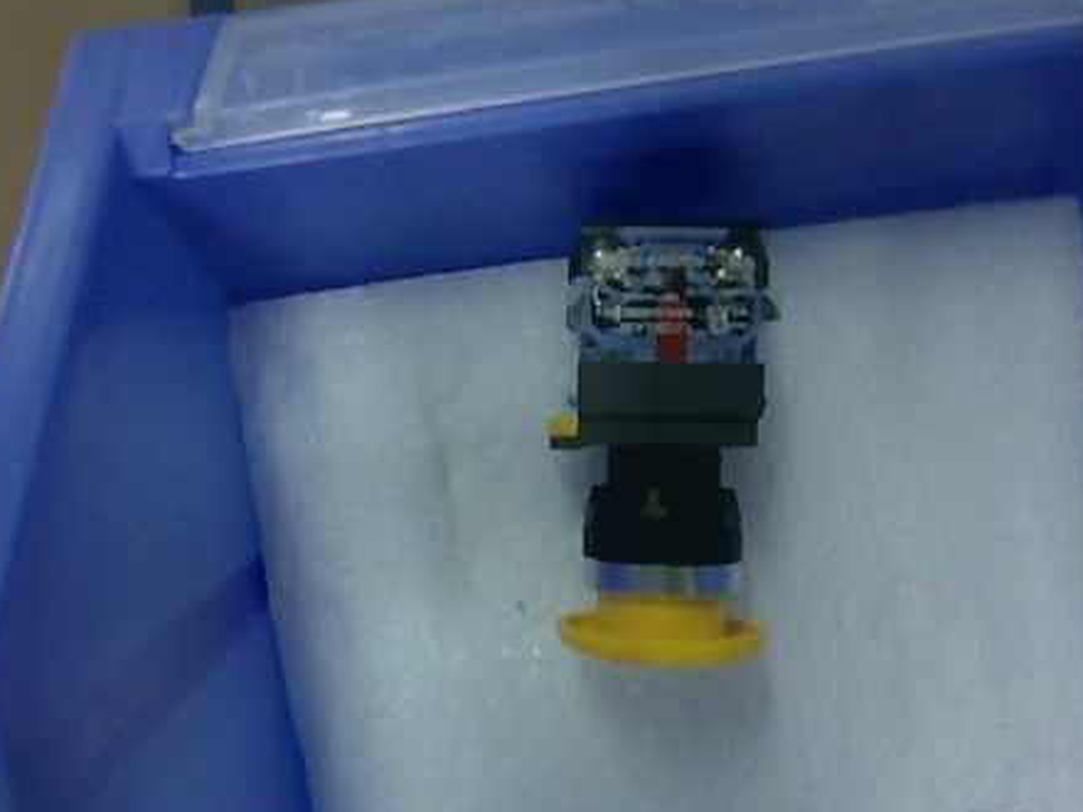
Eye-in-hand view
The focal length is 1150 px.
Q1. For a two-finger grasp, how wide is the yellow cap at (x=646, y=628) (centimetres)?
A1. 1.3cm.

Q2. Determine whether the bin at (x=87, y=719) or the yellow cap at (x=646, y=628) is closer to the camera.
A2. The bin.

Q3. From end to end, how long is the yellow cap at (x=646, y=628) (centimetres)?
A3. 4.2cm.

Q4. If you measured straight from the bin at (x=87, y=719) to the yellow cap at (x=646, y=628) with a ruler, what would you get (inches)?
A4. 4.1in.

